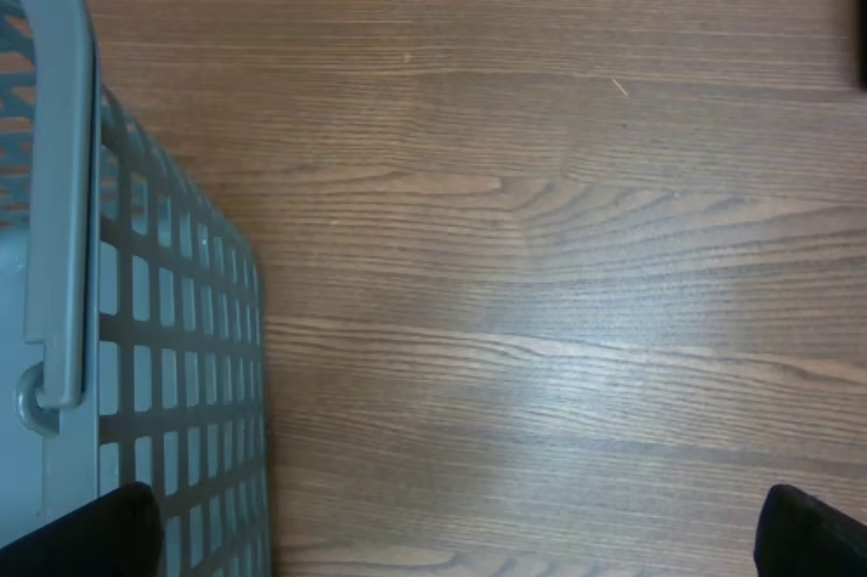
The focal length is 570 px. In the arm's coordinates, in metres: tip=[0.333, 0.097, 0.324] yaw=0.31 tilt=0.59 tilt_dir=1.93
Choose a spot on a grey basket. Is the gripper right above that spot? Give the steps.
Grey basket: at (77, 307)
Going straight down, the gripper lands at: (464, 422)
Gap right in the image: about -0.111 m
Gap up in the image: about 0.044 m
Image right, in the arm's axes = (cos(yaw), sin(yaw)) = (cos(0.31), sin(0.31)) = (0.952, 0.305)
Image up, in the arm's axes = (-sin(yaw), cos(yaw)) = (-0.305, 0.952)
Move = gap right * image right + gap up * image up = -0.111 * (0.952, 0.305) + 0.044 * (-0.305, 0.952) = (-0.119, 0.008) m
New position = tip + move = (0.333, 0.097) + (-0.119, 0.008) = (0.214, 0.105) m
Distance to move = sqrt((-0.119)^2 + 0.008^2) = 0.119 m
Lined up (within 0.02 m)? 0.119 >= 0.02, so no
